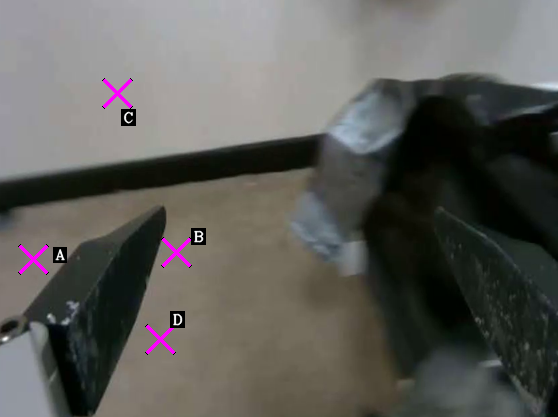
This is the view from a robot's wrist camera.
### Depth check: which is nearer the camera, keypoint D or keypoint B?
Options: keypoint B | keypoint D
keypoint D

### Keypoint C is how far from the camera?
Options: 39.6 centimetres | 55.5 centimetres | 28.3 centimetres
55.5 centimetres

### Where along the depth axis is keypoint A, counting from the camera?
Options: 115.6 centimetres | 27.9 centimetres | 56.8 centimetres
56.8 centimetres

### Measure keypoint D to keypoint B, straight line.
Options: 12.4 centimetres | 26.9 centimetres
12.4 centimetres

